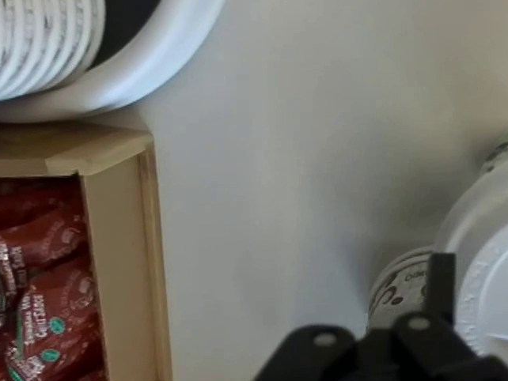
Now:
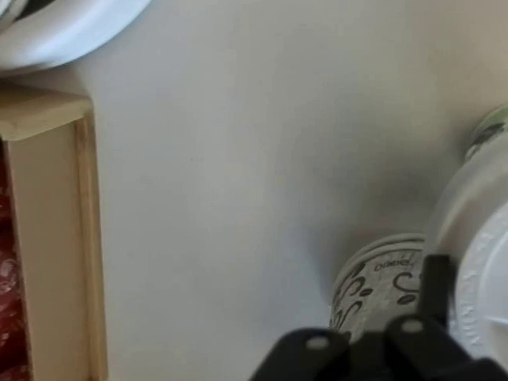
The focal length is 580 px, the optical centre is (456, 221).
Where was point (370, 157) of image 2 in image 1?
[398, 176]
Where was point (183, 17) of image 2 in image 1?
[228, 58]
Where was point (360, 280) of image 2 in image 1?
[392, 289]
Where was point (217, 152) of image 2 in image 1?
[261, 176]
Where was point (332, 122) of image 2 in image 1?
[362, 145]
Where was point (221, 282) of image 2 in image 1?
[269, 293]
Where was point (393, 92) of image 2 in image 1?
[416, 116]
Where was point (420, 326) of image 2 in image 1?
on the gripper
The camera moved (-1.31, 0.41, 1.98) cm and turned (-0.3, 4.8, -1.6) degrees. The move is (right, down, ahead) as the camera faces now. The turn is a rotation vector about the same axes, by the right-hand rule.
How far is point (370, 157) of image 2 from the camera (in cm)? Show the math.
Same point in image 1: (398, 176)
Lens distortion: small
Corrected for the turn = (398, 176) rotated by (0.3, -4.8, 1.6) degrees = (350, 170)
Shift in x = 350 - 370 = -20 px
Pixels from centre = 350 - 456 = -106 px
Depth = (focal length * move right - pixels from centre * move ahead) / shift = (580 * (-1.31) - (-106) * 1.98) / (-20) = (-759.8 - (-209.88)) / (-20) = -549.92 / (-20) = 27.5 cm
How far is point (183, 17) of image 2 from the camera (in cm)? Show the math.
Same point in image 1: (228, 58)
Lens distortion: small
Corrected for the turn = (228, 58) rotated by (0.3, -4.8, 1.6) degrees = (174, 41)
Shift in y = 41 - 17 = 24 px
Pixels from centre = 41 - 221 = -180 px
Depth = (focal length * move down - pixels from centre * move ahead) / shift = (580 * 0.41 - (-180) * 1.98) / 24 = (237.8 - (-356.4)) / 24 = 594.2 / 24 = 24.8 cm
